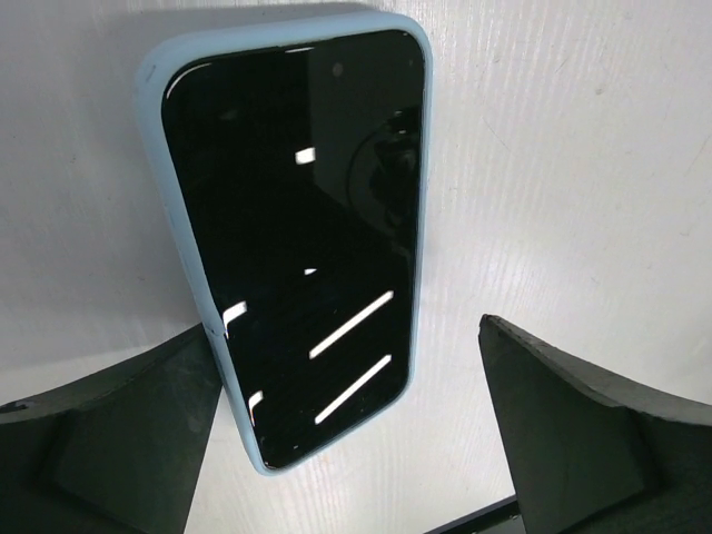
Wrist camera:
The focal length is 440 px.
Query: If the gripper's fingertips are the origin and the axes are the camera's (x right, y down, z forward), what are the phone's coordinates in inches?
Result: -0.6, -2.0, -1.9
